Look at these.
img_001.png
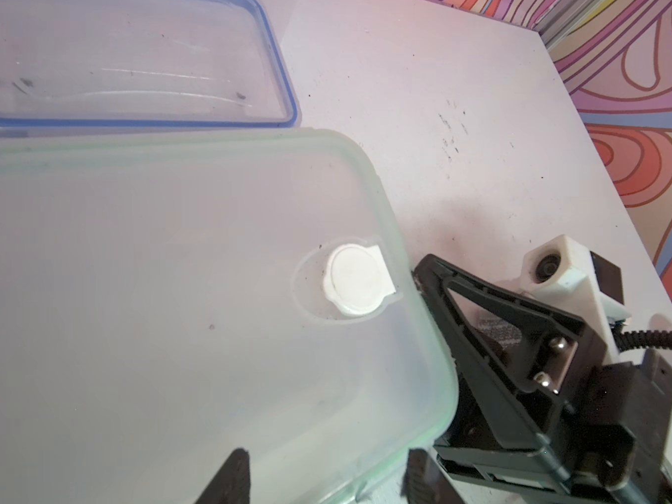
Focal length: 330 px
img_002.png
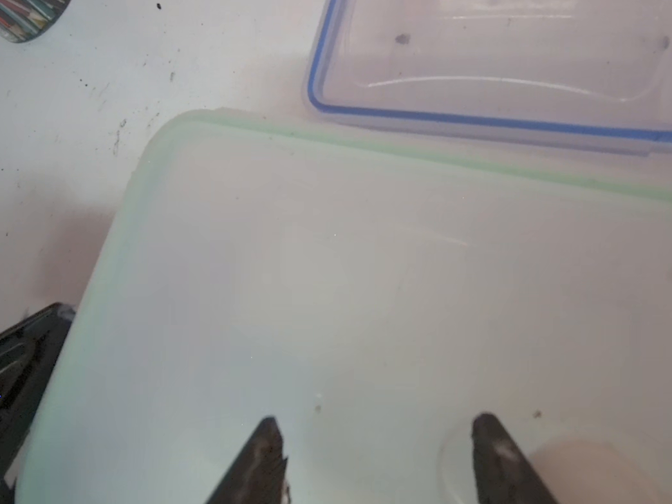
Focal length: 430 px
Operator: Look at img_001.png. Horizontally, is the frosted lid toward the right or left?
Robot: left
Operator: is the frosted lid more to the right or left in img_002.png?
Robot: right
